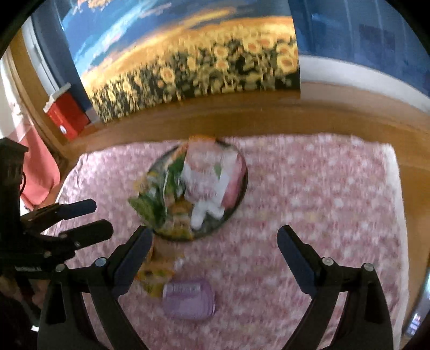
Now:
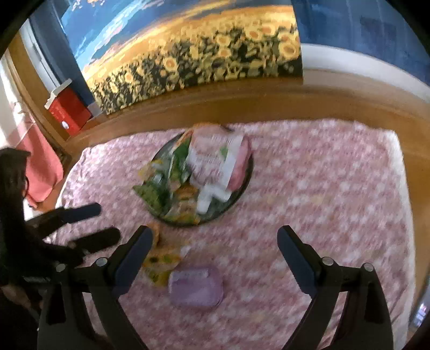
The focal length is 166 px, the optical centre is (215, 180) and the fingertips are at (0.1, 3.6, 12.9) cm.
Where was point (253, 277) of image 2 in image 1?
[244, 292]
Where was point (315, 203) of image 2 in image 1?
[309, 220]
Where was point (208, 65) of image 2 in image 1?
[206, 77]
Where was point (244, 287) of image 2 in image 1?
[236, 301]
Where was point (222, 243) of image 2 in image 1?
[215, 258]
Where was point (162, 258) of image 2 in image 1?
[156, 271]
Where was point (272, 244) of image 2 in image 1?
[264, 260]
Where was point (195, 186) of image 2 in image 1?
[189, 201]
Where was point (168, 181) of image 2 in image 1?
[163, 195]
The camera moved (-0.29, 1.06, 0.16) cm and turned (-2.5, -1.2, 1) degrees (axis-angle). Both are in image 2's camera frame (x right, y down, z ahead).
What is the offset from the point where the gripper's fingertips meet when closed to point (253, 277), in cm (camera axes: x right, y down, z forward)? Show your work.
Match in image 1: (244, 292)
Lens distortion: too large to triangulate
Depth by eye ≈ 14.4 cm
Right of the camera ≈ 3.8 cm
Down from the camera ≈ 9.9 cm
Offset = (right, down, depth) - fingertips = (3.8, 9.9, 14.4) - (0.1, 3.6, 12.9) = (3.7, 6.3, 1.5) cm
Between the fingers? no
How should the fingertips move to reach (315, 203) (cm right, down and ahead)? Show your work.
Match in image 1: (309, 220)
Lens distortion: too large to triangulate
Depth by eye ≈ 16.8 cm
Right of the camera ≈ 11.8 cm
Down from the camera ≈ 2.7 cm
Offset = (right, down, depth) - fingertips = (11.8, 2.7, 16.8) - (0.1, 3.6, 12.9) = (11.7, -0.9, 3.9) cm
Between the fingers? no
